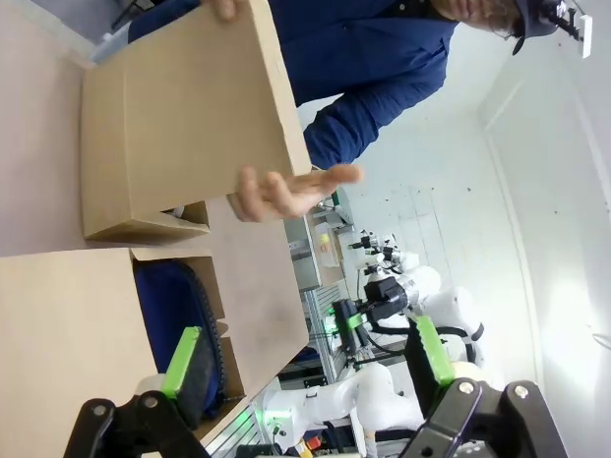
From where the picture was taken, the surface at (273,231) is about 1.10 meters away.
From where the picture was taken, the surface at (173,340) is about 0.44 meters away.
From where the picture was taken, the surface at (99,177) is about 0.37 meters away.
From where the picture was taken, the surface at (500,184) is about 3.40 meters away.
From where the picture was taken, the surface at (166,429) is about 0.08 meters away.
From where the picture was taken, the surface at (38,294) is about 0.23 meters away.
